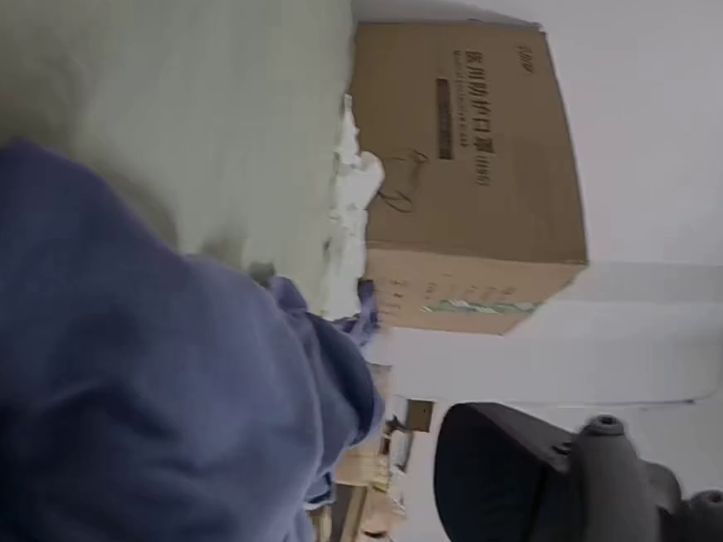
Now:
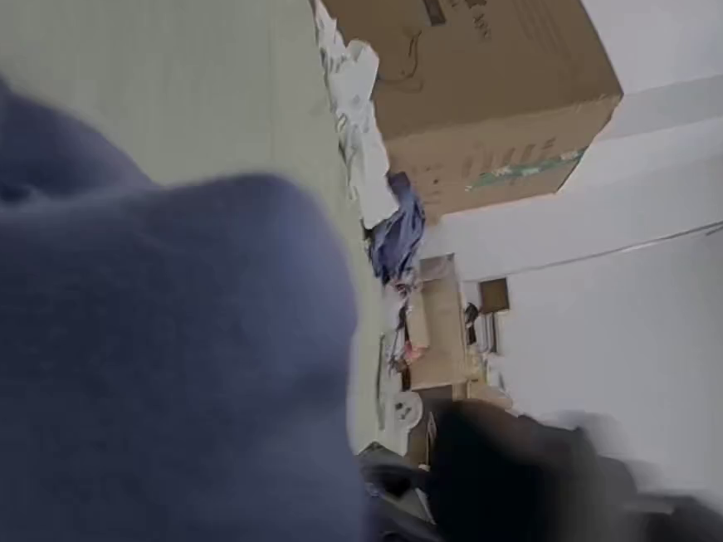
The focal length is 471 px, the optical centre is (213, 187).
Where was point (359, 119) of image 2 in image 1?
[350, 224]
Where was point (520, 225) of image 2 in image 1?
[461, 353]
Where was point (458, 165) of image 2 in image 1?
[422, 286]
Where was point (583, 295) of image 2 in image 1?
hidden
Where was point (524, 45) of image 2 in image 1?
[513, 199]
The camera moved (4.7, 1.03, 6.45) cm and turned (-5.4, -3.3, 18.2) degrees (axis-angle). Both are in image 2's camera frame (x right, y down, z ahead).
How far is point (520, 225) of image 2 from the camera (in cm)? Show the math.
Same point in image 1: (461, 353)
Lens distortion: too large to triangulate
Depth ≈ 225.8 cm
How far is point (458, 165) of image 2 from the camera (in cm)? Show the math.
Same point in image 1: (422, 286)
Lens distortion: too large to triangulate
Depth ≈ 80.8 cm
